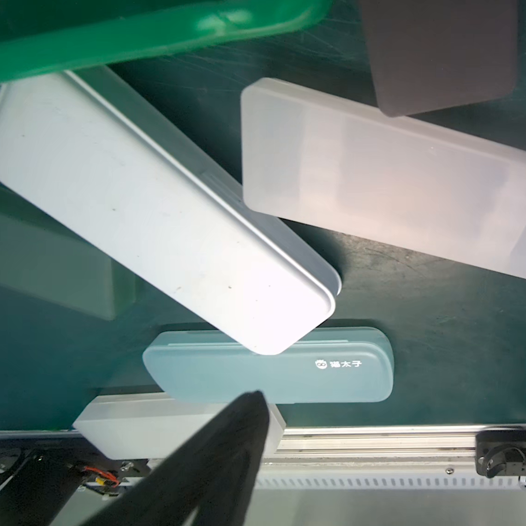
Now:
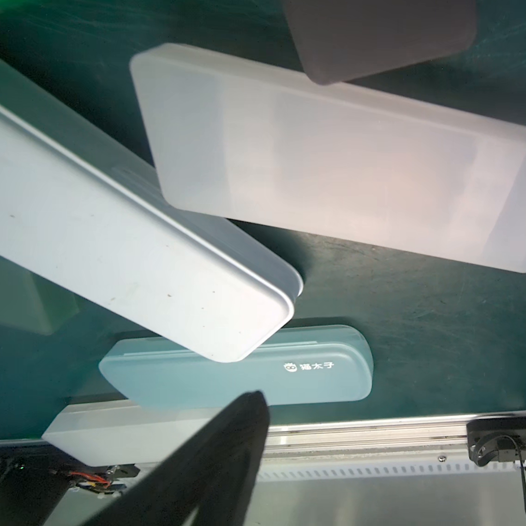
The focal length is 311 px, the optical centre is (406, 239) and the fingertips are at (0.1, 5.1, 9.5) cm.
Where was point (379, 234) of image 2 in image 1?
[418, 241]
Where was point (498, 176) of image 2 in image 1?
[524, 197]
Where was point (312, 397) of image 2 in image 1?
[336, 396]
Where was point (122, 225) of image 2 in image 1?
[202, 222]
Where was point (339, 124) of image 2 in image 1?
[398, 148]
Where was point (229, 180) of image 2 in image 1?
[300, 189]
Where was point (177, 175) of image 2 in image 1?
[259, 181]
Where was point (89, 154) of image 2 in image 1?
[187, 161]
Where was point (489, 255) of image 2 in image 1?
[512, 265]
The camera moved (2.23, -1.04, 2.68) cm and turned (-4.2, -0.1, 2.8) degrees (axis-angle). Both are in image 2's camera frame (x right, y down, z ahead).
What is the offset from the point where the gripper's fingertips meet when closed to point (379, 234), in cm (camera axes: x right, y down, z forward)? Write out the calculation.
In image 1: (418, 241)
Lens distortion: small
Corrected for the turn = (418, 241) rotated by (4.2, 0.1, -2.8) degrees = (418, 218)
Parallax in x = 418 - 379 = 39 px
Pixels from centre = 418 - 406 = 12 px
Depth = (focal length · move right - pixels from centre · move ahead) / parallax = (311 · 2.23 - 12 · 2.68) / 39 = (693.53 - 32.16) / 39 = 661.37 / 39 = 17.0 cm
Right of the camera = (x - centre x) · depth / focal length = (379 - 406) · 17.0 / 311 = -1.5 cm
Down from the camera = (y - centre y) · depth / focal length = (234 - 239) · 17.0 / 311 = -0.3 cm
Offset = (right, down, depth) - fingertips = (-1.5, -0.3, 17.0) - (0.1, 5.1, 9.5) = (-1.6, -5.4, 7.5) cm
Would closing now pinch that exact spot? no
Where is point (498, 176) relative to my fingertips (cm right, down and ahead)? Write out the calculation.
In image 1: (524, 197)
Lens distortion: small
Corrected for the turn = (524, 197) rotated by (4.2, 0.1, -2.8) degrees = (523, 168)
Parallax in x = 523 - 498 = 25 px
Pixels from centre = 523 - 406 = 117 px
Depth = (focal length · move right - pixels from centre · move ahead) / parallax = (311 · 2.23 - 117 · 2.68) / 25 = (693.53 - 313.56) / 25 = 379.97 / 25 = 15.2 cm
Right of the camera ≈ 4.5 cm
Down from the camera ≈ -2.9 cm
Offset = (right, down, depth) - fingertips = (4.5, -2.9, 15.2) - (0.1, 5.1, 9.5) = (4.4, -8.0, 5.7) cm
Would closing now pinch that exact spot? no
